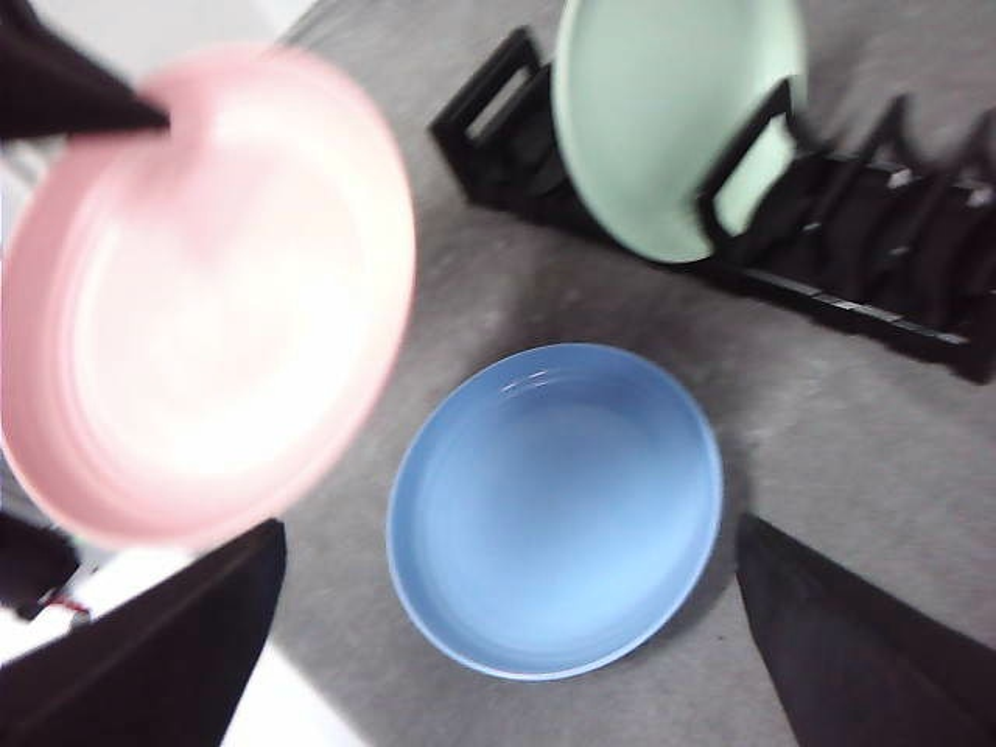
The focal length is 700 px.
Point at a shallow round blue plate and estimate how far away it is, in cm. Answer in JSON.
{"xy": [553, 506], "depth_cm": 41.3}
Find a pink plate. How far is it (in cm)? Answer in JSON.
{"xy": [203, 294], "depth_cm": 29.8}
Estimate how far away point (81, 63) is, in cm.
26.0
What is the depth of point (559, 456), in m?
0.428
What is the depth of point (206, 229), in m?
0.299
